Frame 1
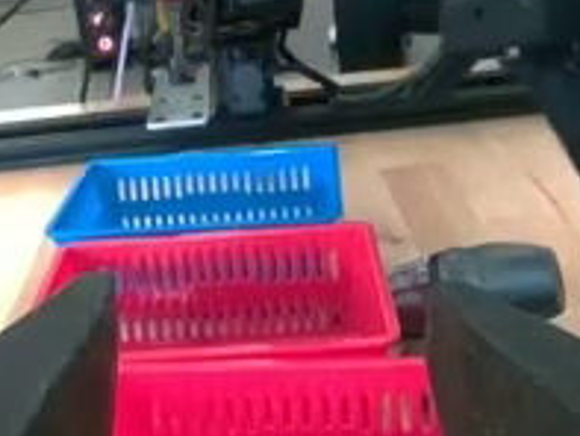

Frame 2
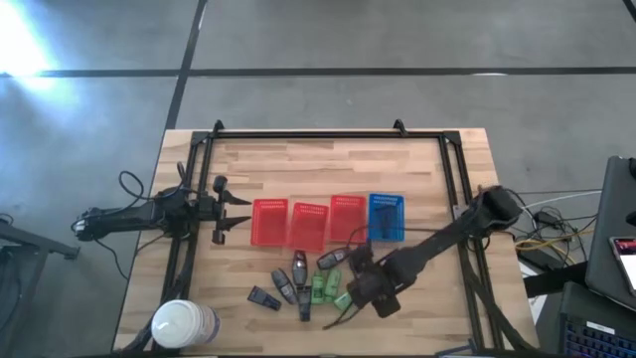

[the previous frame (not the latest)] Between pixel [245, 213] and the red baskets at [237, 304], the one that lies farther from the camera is pixel [245, 213].
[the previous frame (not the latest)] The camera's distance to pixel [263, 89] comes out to 78.9 centimeters.
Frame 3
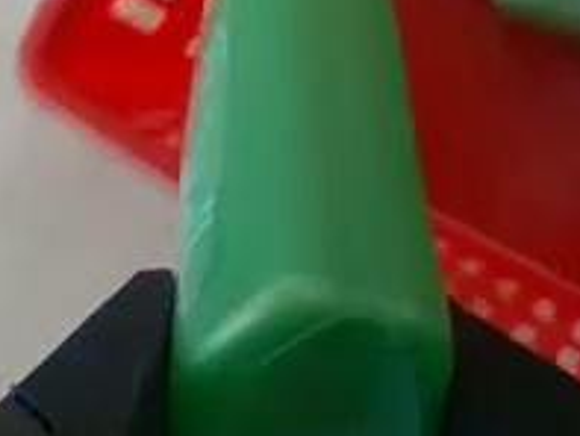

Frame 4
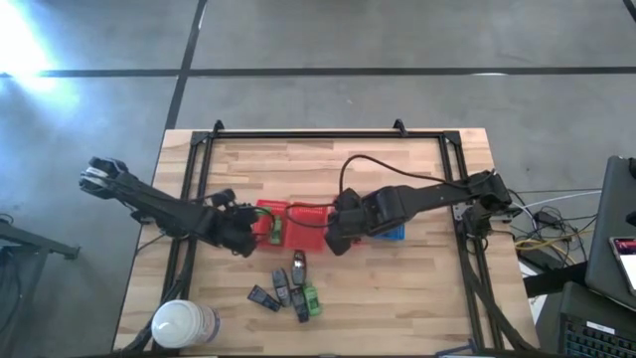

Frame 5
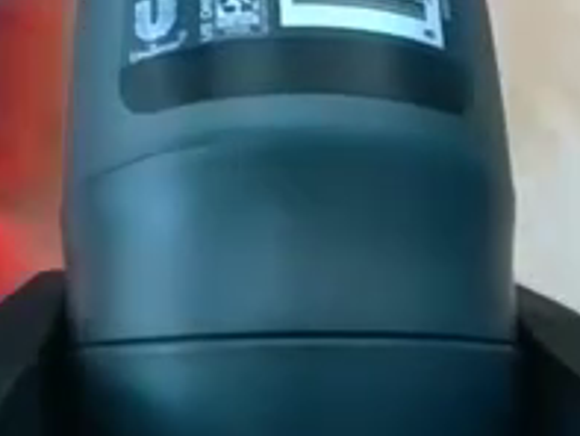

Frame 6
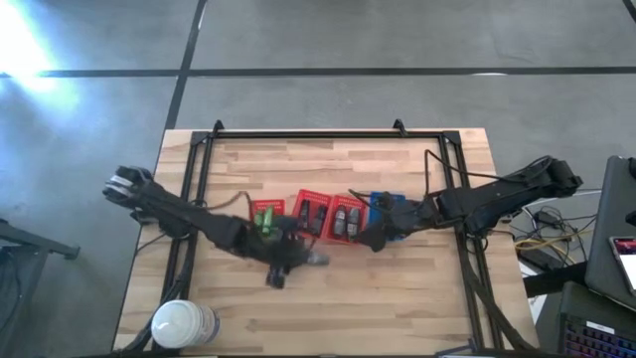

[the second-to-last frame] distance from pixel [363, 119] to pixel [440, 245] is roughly 1.3 centimeters
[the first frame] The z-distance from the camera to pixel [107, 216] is 61.5 centimeters.
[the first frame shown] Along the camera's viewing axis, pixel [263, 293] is 51.7 centimeters out.
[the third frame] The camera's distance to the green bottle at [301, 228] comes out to 8.4 centimeters.
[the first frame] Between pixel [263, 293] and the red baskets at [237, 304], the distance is 1.6 centimeters.
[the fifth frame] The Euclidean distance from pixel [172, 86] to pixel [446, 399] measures 3.6 centimeters.
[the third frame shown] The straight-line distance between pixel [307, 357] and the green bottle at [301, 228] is 1.2 centimeters.
